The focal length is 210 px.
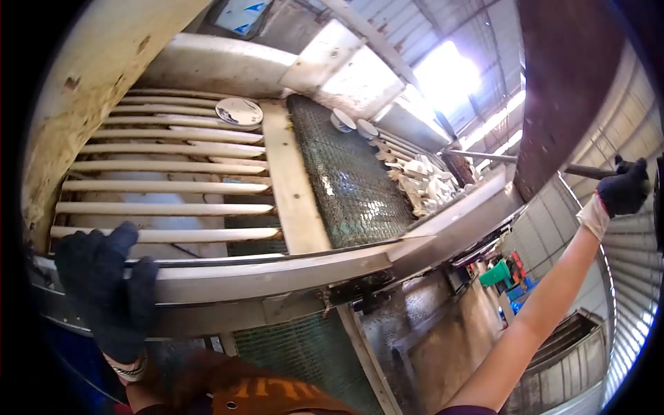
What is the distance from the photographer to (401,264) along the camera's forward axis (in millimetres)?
454

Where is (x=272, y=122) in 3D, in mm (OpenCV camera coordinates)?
(-232, -258, 597)

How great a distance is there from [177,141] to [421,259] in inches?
27.72

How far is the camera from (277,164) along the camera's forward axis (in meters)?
0.509

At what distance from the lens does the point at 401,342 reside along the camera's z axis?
1959mm

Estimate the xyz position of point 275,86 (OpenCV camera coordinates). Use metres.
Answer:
(-0.256, -0.429, 0.646)

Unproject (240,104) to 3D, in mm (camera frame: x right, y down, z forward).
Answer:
(-340, -321, 558)

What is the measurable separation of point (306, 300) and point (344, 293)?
0.111 metres

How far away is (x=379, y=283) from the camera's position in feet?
1.416

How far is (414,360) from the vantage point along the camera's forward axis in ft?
6.259

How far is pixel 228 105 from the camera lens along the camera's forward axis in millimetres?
533

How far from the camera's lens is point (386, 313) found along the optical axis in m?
2.126

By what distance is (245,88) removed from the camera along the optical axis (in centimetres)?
60.5

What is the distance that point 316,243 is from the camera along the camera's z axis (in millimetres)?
432
